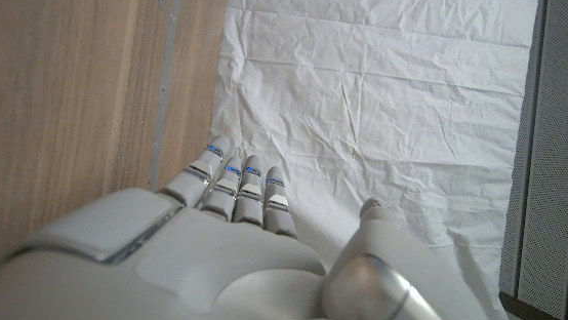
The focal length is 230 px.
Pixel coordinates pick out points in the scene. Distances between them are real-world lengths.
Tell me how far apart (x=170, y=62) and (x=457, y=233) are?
2.505 ft

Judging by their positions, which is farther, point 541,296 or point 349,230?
point 541,296

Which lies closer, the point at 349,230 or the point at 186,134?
the point at 186,134

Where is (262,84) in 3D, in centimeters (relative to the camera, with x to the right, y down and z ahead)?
(-5.1, -16.8, 55.7)

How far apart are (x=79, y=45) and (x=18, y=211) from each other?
0.102 metres

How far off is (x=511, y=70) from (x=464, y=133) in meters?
0.211

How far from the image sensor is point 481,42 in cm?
62.1

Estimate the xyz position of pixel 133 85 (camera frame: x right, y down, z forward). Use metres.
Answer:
(-0.145, -0.066, 0.222)

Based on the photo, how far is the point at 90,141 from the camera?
0.572ft

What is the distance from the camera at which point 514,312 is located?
3.843 ft

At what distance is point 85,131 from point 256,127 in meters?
0.386

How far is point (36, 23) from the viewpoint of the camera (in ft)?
0.412

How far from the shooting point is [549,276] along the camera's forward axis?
1.059 m

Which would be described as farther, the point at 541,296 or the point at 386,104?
the point at 541,296

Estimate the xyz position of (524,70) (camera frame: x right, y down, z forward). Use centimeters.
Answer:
(66.4, -22.8, 63.4)

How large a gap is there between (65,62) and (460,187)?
30.91 inches

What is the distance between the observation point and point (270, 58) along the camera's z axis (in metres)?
0.561

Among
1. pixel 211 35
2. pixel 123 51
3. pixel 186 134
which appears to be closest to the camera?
pixel 123 51

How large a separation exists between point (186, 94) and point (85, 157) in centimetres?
21.5

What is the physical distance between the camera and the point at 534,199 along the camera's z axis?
1.165 m

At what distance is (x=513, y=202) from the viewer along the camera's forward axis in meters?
1.260

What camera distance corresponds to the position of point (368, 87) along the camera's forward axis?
584mm

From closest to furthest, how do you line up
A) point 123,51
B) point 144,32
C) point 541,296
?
point 123,51, point 144,32, point 541,296
